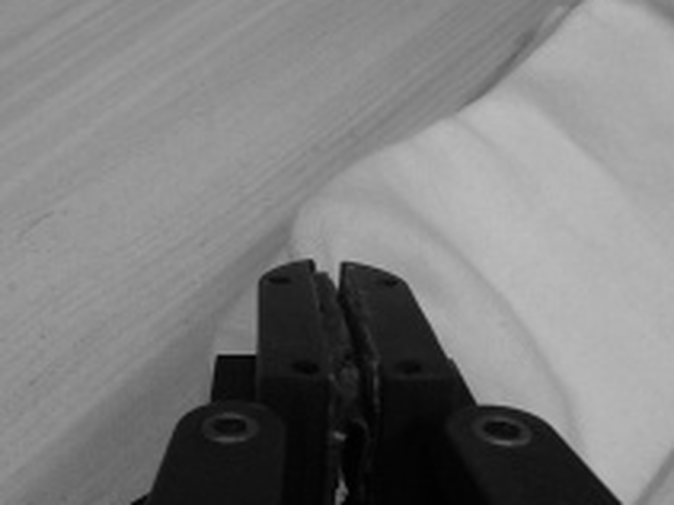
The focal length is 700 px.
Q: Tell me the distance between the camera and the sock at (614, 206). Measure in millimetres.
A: 169
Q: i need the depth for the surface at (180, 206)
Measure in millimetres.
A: 155
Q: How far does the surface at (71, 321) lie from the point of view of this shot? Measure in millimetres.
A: 136
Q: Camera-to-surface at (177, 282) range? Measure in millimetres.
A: 145
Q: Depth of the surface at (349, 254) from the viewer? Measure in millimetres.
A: 123
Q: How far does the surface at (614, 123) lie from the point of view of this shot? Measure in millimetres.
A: 173
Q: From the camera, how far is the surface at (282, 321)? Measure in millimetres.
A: 89
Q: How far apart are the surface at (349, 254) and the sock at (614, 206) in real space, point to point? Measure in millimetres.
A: 77
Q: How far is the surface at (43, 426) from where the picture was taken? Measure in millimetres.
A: 124
